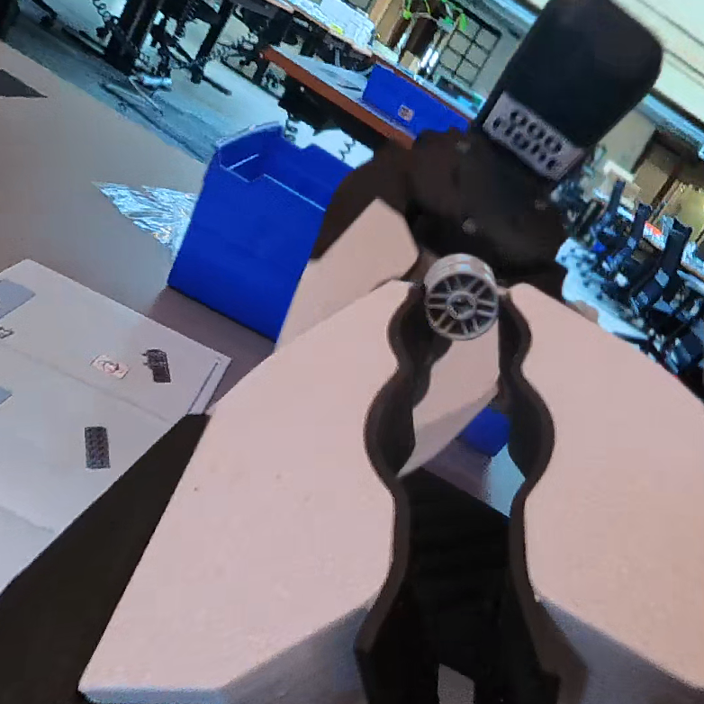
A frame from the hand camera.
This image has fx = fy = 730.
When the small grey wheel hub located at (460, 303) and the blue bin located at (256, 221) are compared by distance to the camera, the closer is the small grey wheel hub.
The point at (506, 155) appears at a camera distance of 29.9 cm.
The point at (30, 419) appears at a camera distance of 33.0 cm.
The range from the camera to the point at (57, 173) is 59.0 cm.
